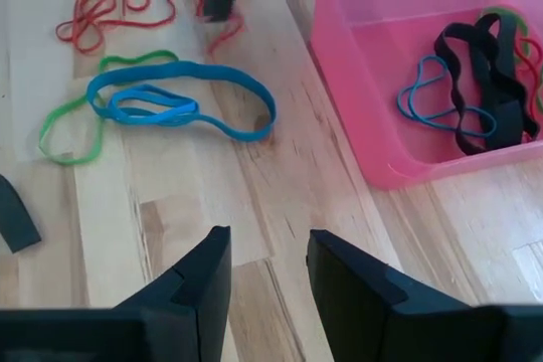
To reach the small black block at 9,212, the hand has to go left.
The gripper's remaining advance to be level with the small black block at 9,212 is 10.3 centimetres.
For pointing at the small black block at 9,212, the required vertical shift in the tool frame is down.
